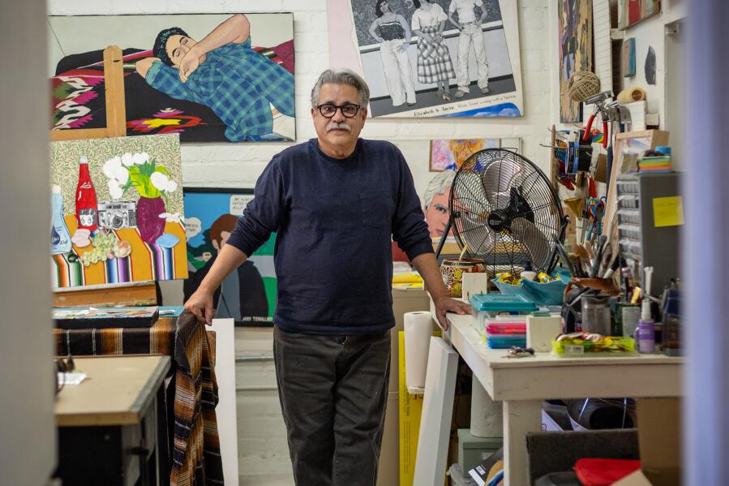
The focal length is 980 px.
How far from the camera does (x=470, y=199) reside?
12.4ft

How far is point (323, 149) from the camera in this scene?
3.39 m

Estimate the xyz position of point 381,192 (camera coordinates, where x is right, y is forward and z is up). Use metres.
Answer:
(0.06, 3.38, 0.17)

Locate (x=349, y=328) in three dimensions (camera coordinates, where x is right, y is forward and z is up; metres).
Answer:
(-0.05, 3.31, -0.29)

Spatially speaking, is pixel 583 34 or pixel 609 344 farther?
pixel 583 34

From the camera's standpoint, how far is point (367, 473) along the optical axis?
3331 millimetres

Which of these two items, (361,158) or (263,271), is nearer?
(361,158)

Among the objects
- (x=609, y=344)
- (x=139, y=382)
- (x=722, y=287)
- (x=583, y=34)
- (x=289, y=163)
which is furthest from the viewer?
(x=583, y=34)

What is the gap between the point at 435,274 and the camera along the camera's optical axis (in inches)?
138

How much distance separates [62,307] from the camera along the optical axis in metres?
4.17

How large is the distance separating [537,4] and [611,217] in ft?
6.07

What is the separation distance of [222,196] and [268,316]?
0.64m

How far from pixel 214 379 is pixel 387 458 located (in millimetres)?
1063

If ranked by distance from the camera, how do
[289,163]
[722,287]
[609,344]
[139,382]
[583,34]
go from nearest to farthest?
1. [722,287]
2. [139,382]
3. [609,344]
4. [289,163]
5. [583,34]

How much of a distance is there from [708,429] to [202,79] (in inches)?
155

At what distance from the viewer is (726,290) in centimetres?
125

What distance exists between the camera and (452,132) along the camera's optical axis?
16.1 ft

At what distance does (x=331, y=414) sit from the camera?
3403 millimetres

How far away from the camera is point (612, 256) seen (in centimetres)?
325

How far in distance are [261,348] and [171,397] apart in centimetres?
165

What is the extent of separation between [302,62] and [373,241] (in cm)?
181

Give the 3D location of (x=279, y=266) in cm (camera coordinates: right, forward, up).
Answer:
(-30, 340, -8)

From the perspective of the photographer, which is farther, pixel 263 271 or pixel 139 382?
pixel 263 271
